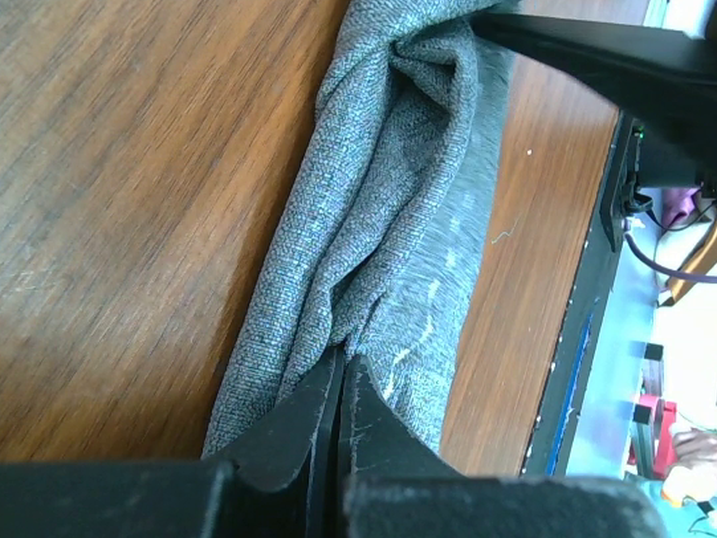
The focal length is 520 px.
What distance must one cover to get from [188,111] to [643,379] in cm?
99.3

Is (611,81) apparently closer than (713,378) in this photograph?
Yes

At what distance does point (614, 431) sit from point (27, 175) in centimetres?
73.5

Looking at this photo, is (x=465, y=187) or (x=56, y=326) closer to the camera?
(x=56, y=326)

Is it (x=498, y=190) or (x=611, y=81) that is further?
(x=498, y=190)

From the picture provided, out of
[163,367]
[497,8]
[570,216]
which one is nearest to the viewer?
[163,367]

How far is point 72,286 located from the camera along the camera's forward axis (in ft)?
0.31

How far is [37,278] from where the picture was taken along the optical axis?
89 millimetres

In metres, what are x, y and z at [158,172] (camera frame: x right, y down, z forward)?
(-0.040, -0.019, 0.106)

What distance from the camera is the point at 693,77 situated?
134 millimetres

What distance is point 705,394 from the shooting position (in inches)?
85.77

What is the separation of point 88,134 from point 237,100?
37 mm

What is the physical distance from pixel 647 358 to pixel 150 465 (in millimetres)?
976

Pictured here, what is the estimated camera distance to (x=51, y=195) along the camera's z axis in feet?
0.29

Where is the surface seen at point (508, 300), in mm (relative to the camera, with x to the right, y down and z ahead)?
(84, 17, 287)

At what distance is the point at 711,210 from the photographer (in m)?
0.78

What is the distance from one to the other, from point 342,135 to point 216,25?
0.127 feet

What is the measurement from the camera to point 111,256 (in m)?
0.10

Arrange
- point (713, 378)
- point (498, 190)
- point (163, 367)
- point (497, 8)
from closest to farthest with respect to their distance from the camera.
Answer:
1. point (163, 367)
2. point (497, 8)
3. point (498, 190)
4. point (713, 378)

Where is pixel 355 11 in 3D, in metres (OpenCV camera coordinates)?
(-0.001, -0.069, 0.139)

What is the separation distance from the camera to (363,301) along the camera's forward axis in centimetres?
13.9

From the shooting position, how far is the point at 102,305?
0.325 feet

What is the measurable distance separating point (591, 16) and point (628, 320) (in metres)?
0.42
